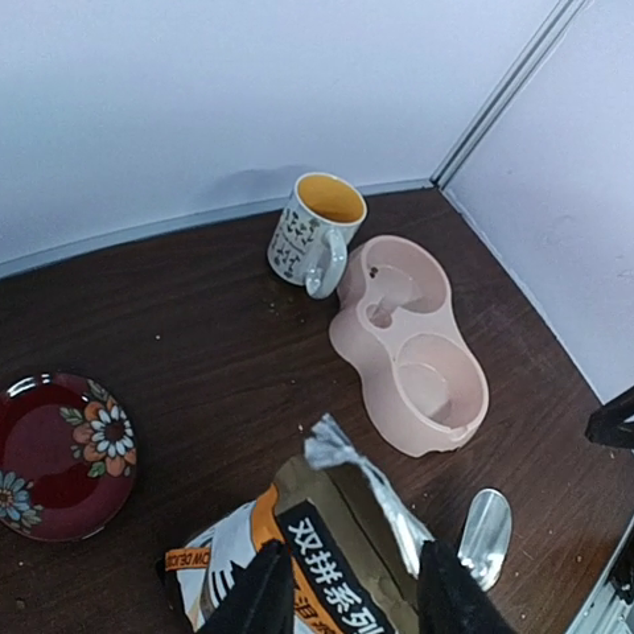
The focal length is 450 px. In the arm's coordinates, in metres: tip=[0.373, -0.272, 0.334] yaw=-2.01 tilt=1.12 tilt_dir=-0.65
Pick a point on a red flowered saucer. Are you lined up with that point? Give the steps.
Red flowered saucer: pixel (54, 443)
Going straight down, the gripper lands at: (210, 596)
Error right in the image ~ -0.164 m
Error up in the image ~ 0.104 m
Image right, in the arm's axes = (cos(yaw), sin(yaw)) = (cos(-2.01), sin(-2.01)) = (-0.425, -0.905)
Image up, in the arm's axes = (-sin(yaw), cos(yaw)) = (0.905, -0.425)
Move = error right * image right + error up * image up = -0.164 * (-0.425, -0.905) + 0.104 * (0.905, -0.425) = (0.164, 0.104) m
Target = tip + move = (0.373, -0.272) + (0.164, 0.104) = (0.537, -0.168) m
Length of the move = sqrt(0.164**2 + 0.104**2) = 0.194 m
Lined up (within 0.02 m)? 0.194 >= 0.02, so no
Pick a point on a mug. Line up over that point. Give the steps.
Mug: pixel (321, 254)
Going straight down, the gripper lands at: (210, 596)
Error right in the image ~ 0.056 m
Error up in the image ~ 0.356 m
Image right, in the arm's axes = (cos(yaw), sin(yaw)) = (cos(-2.01), sin(-2.01)) = (-0.425, -0.905)
Image up, in the arm's axes = (-sin(yaw), cos(yaw)) = (0.905, -0.425)
Move = error right * image right + error up * image up = 0.056 * (-0.425, -0.905) + 0.356 * (0.905, -0.425) = (0.298, -0.202) m
Target = tip + move = (0.373, -0.272) + (0.298, -0.202) = (0.671, -0.474) m
Length of the move = sqrt(0.298**2 + (-0.202)**2) = 0.360 m
Already lined up (within 0.02 m)? 0.360 >= 0.02, so no
